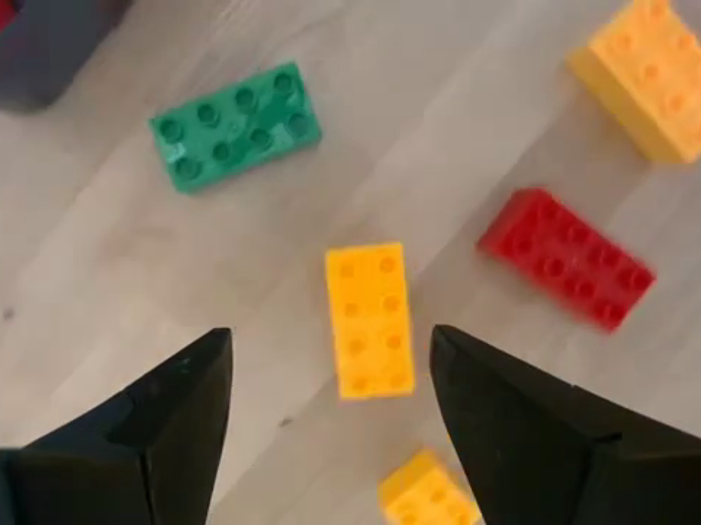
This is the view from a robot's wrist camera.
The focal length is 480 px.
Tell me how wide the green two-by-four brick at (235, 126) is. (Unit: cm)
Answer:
3.1 cm
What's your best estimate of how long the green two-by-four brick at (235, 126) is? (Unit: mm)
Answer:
62 mm
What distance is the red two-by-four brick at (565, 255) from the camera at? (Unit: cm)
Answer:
19.1 cm
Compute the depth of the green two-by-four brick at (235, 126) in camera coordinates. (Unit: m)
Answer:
0.185 m
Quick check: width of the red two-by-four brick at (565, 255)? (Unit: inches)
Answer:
1.2 in
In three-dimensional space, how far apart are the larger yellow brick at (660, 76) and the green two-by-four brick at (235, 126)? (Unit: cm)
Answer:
16.6 cm
